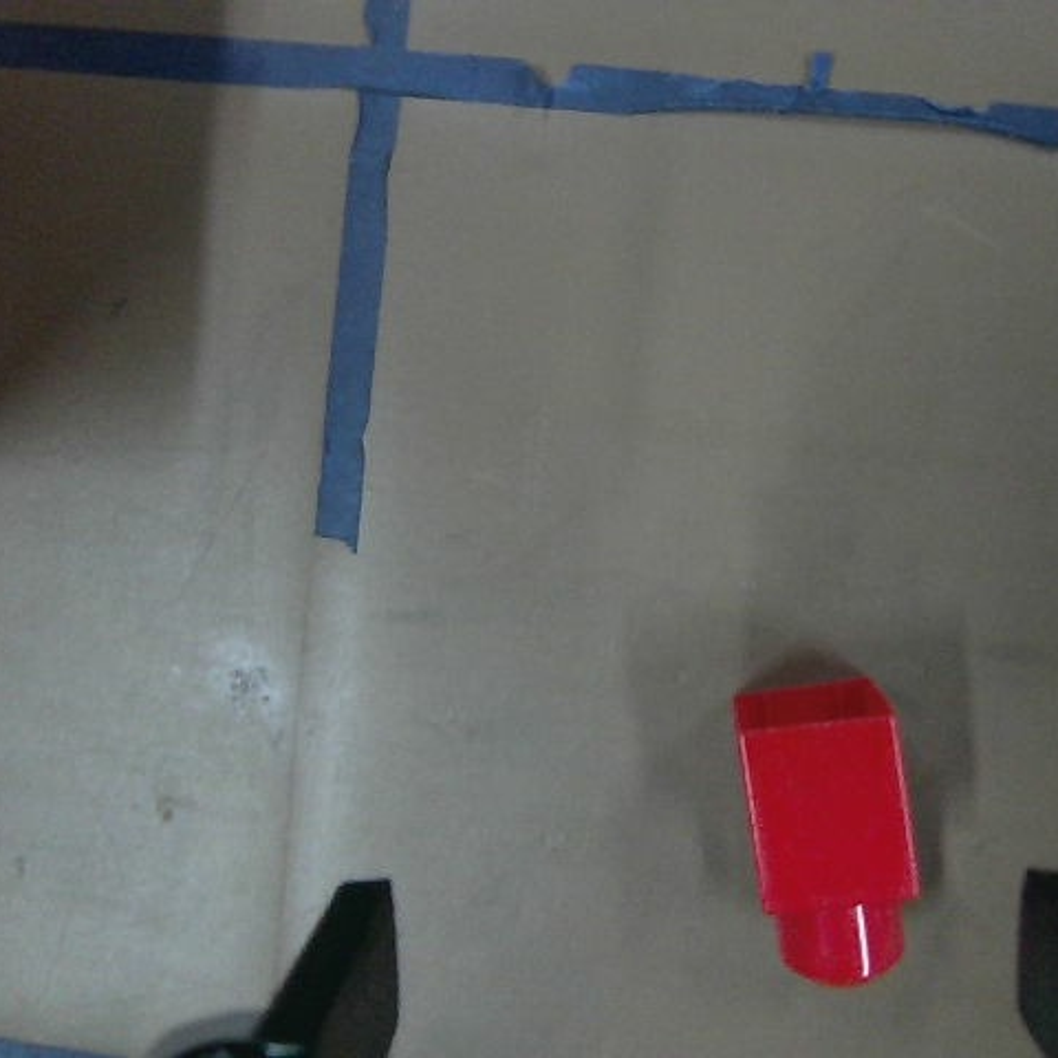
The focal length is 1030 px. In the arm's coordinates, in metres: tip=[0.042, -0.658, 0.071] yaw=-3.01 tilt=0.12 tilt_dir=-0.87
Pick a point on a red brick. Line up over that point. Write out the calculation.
Red brick: at (825, 827)
Where the gripper would land: (700, 781)
Error right in the picture ~ 0.024 m
Error up in the picture ~ -0.001 m
Picture right, in the arm's axes = (cos(yaw), sin(yaw)) = (cos(-3.01), sin(-3.01)) = (-0.991, -0.131)
Picture up, in the arm's axes = (-sin(yaw), cos(yaw)) = (0.131, -0.991)
Move = error right * picture right + error up * picture up = 0.024 * (-0.991, -0.131) + (-0.001) * (0.131, -0.991) = (-0.024, -0.002) m
Target = tip + move = (0.042, -0.658) + (-0.024, -0.002) = (0.018, -0.660) m
Distance to move = sqrt((-0.024)**2 + (-0.002)**2) = 0.024 m
Lined up already (within 0.02 m)? 0.024 >= 0.02, so no
